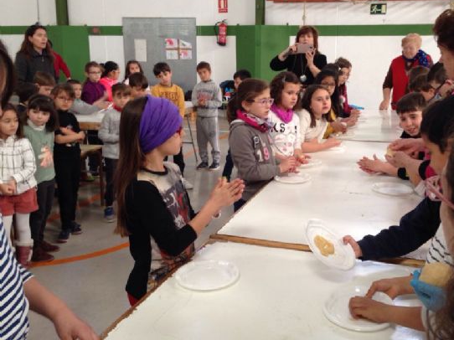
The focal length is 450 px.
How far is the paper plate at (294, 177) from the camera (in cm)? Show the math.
Opposite edges: (274, 179), (309, 178)
Real size ≈ 19.7 cm
Apparent size = √((309 − 274)² + (179 − 178)²) = 35 px
Distance = focal length × real size ÷ apparent size = 450 × 19.7 ÷ 35 = 253.3 cm
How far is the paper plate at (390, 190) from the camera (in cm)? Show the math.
Opposite edges: (372, 188), (413, 191)
Real size ≈ 21.3 cm
Apparent size = √((413 − 372)² + (191 − 188)²) = 41 px
Distance = focal length × real size ÷ apparent size = 450 × 21.3 ÷ 41 = 233.8 cm
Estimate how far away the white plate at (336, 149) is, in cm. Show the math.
Opposite edges: (327, 151), (344, 145)
Real size ≈ 13.7 cm
Apparent size = √((344 − 327)² + (151 − 145)²) = 18 px
Distance = focal length × real size ÷ apparent size = 450 × 13.7 ÷ 18 = 342.5 cm
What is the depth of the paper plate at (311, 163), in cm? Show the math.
Opposite edges: (299, 166), (321, 161)
Real size ≈ 13.9 cm
Apparent size = √((321 − 299)² + (166 − 161)²) = 23 px
Distance = focal length × real size ÷ apparent size = 450 × 13.9 ÷ 23 = 272.0 cm
